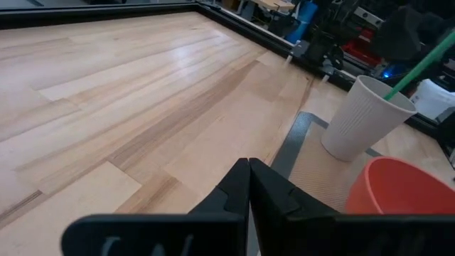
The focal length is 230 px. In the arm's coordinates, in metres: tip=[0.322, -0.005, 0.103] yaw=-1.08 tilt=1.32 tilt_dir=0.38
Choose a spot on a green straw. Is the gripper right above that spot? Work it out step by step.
Green straw: pixel (435, 54)
Where the gripper would land: below the picture
Offset right in the picture ≈ 0.196 m
Offset up in the picture ≈ 0.171 m
Picture right, in the arm's axes = (cos(yaw), sin(yaw)) = (cos(-1.08), sin(-1.08)) = (0.471, -0.882)
Picture up, in the arm's axes = (-sin(yaw), cos(yaw)) = (0.882, 0.471)
Move = offset right × picture right + offset up × picture up = 0.196 × (0.471, -0.882) + 0.171 × (0.882, 0.471) = (0.243, -0.092) m
New position = tip + move = (0.322, -0.005) + (0.243, -0.092) = (0.565, -0.097) m
Length of the move = √(0.243² + (-0.092)²) = 0.260 m
Lined up (within 0.02 m)? 0.260 ≥ 0.02, so no
